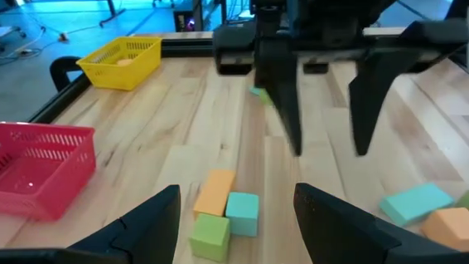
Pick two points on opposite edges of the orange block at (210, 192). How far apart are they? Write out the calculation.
Real size ~ 2.8 cm
Edges: (201, 190), (226, 198)
Size in pixels = sqrt((226 - 201)**2 + (198 - 190)**2) = 26 px
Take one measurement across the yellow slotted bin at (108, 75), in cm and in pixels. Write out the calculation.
Real size ~ 16.3 cm
Edges: (92, 82), (160, 43)
Size in pixels = sqrt((160 - 92)**2 + (82 - 43)**2) = 78 px
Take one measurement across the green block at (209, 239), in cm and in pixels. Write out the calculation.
Real size ~ 3.8 cm
Edges: (206, 257), (214, 216)
Size in pixels = sqrt((214 - 206)**2 + (257 - 216)**2) = 42 px
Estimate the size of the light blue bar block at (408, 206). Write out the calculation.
Real size ~ 6.4 cm
Edges: (386, 214), (447, 193)
Size in pixels = sqrt((447 - 386)**2 + (214 - 193)**2) = 65 px
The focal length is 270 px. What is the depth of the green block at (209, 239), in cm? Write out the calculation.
Depth = focal length * real size / size in pixels = 270 * 3.8 / 42 = 24.4 cm
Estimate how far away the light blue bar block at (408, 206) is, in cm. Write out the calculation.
Depth = focal length * real size / size in pixels = 270 * 6.4 / 65 = 26.6 cm
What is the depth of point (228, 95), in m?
0.48
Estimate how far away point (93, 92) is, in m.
0.53
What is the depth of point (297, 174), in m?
0.33
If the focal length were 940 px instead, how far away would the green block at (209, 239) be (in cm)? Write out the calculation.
Depth = focal length * real size / size in pixels = 940 * 3.8 / 42 = 85.0 cm
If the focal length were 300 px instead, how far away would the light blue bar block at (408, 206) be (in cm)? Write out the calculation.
Depth = focal length * real size / size in pixels = 300 * 6.4 / 65 = 29.5 cm
